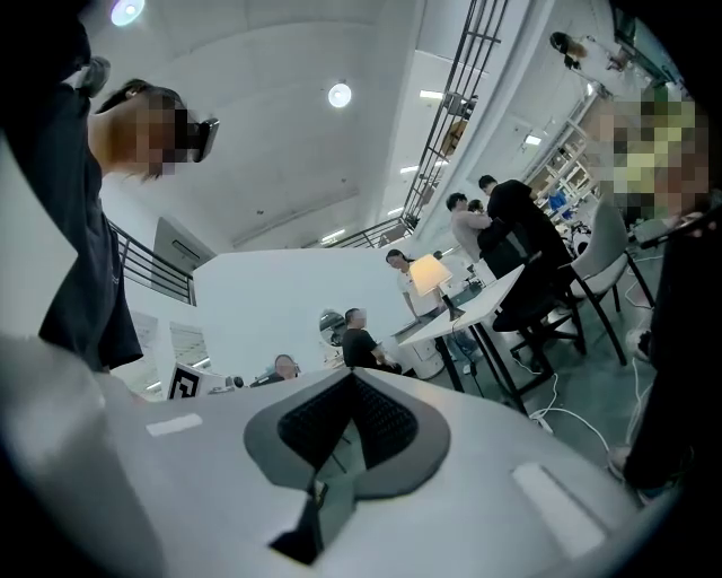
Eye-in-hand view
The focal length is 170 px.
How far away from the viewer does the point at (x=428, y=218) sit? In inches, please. 164.2 inches
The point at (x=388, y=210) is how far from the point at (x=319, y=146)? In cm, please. 324.6 centimeters
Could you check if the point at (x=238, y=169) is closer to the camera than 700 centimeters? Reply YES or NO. YES
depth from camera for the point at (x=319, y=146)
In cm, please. 360.5 centimeters
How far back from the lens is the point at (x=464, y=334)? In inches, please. 83.0 inches
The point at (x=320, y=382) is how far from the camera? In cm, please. 8.9 centimeters
